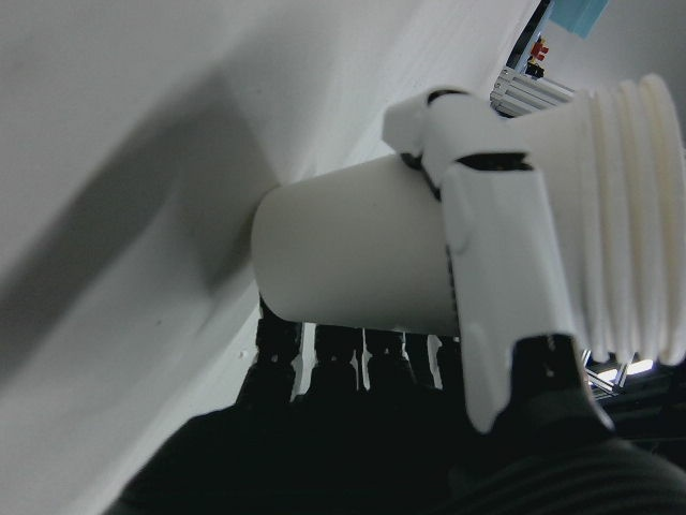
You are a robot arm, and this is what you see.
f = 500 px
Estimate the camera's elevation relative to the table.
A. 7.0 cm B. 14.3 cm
A
